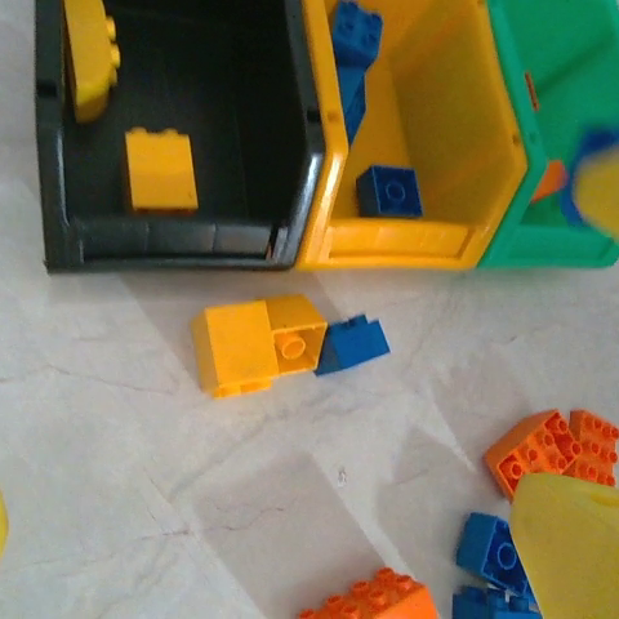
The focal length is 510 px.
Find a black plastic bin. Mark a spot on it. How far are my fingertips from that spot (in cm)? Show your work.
Where the fingertips would meet: pixel (257, 502), depth ≈ 9.3 cm
Black plastic bin: pixel (216, 71), depth ≈ 30.6 cm
Ahead = object depth - fingertip depth = 30.6 - 9.3 = 21.3 cm
Right of the fingertips ≈ -2.3 cm
Down from the fingertips ≈ -18.1 cm
Straight-line distance = √(ahead² + right² + down²) = √(21.3² + (-2.3)² + (-18.1)²) = 28.0 cm
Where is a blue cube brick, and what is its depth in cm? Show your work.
Location: (387, 190)
Edge pixels: (357, 191), (418, 191)
Apparent span = 418 - 357 = 61 px
Actual span ≈ 3.7 cm
Depth = focal length × actual span / apparent span = 510 × 3.7 / 61 = 30.9 cm
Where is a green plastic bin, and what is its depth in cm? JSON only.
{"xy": [571, 44], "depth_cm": 35.2}
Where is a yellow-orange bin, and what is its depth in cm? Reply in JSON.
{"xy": [439, 119], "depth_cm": 31.5}
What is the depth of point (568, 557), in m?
0.078
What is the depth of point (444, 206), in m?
0.315
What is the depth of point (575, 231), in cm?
31.8
